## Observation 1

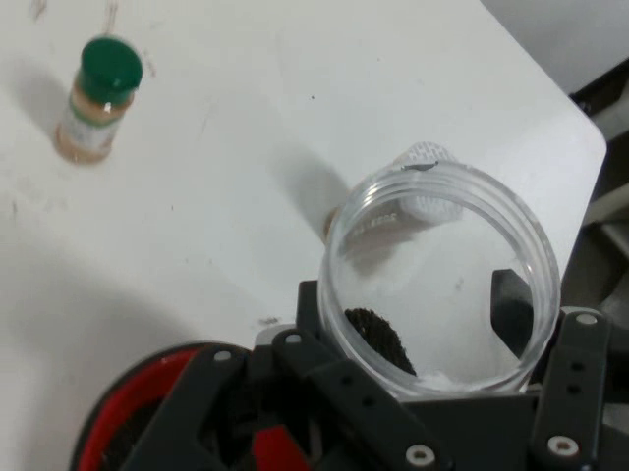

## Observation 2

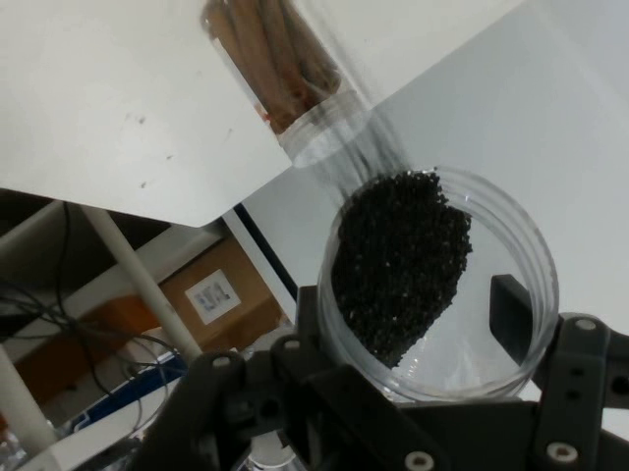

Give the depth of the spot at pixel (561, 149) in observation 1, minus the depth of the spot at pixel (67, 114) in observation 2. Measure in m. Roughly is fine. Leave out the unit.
0.36
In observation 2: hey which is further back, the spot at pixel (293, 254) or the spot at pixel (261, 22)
spot at pixel (293, 254)
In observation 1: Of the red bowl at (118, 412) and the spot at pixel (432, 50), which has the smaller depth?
red bowl at (118, 412)
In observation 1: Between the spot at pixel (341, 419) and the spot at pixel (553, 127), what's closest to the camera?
spot at pixel (341, 419)
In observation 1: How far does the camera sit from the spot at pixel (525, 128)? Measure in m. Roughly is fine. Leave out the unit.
0.75
